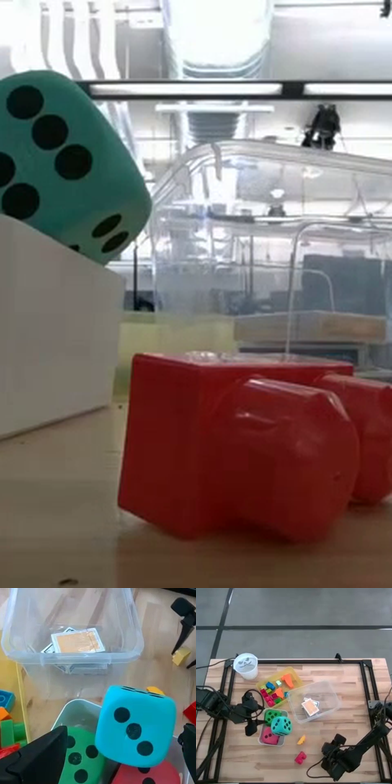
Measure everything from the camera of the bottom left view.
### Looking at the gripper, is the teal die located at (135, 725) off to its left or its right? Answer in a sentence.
With respect to the fingers, the teal die located at (135, 725) is located on the right.

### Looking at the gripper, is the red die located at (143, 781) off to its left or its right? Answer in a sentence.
With respect to the fingers, the red die located at (143, 781) is located on the right.

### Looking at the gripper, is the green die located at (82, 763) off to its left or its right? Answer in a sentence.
With respect to the fingers, the green die located at (82, 763) is located on the left.

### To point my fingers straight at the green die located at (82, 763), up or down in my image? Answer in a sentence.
From the wrist cam's viewpoint, getting the tool on the green die located at (82, 763) means going down.

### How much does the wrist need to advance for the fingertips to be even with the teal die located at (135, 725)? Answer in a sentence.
Along the tool axis, the teal die located at (135, 725) sits beyond the tool tip by 9.1 centimetres.

